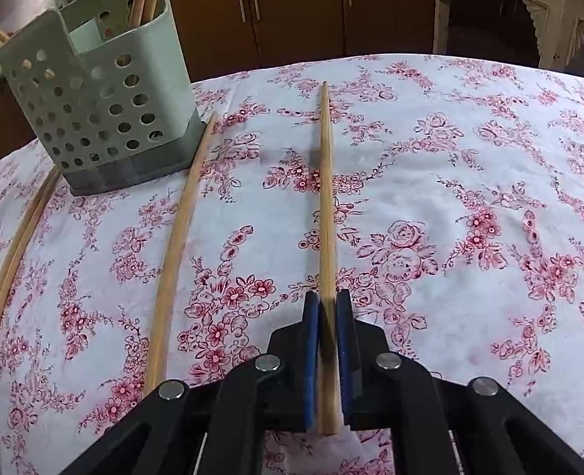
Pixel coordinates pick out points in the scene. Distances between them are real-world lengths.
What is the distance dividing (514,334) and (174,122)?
0.749ft

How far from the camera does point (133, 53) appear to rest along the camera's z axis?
141 mm

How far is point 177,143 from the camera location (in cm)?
19.9

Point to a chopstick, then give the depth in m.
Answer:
(326,183), 0.176 m

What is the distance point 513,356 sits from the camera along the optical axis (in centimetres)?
10.1

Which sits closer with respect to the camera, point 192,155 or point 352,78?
point 192,155

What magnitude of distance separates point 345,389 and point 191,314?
0.091 m

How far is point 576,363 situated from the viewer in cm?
8.8

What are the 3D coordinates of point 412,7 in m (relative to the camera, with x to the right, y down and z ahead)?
(0.488, -0.985, 0.995)

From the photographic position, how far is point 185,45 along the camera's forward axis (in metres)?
1.119

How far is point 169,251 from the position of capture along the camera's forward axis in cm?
15.9

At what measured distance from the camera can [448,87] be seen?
242mm

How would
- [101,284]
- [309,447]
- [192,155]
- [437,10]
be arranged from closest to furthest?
[309,447] → [101,284] → [192,155] → [437,10]

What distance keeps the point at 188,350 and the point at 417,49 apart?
59.46 inches

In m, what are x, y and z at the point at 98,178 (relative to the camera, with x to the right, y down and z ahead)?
(-0.150, -0.042, 0.205)

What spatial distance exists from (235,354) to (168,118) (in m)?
0.150

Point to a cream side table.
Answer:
[556,5]

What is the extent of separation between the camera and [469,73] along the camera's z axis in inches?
10.18

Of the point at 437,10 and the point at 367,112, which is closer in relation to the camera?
the point at 367,112
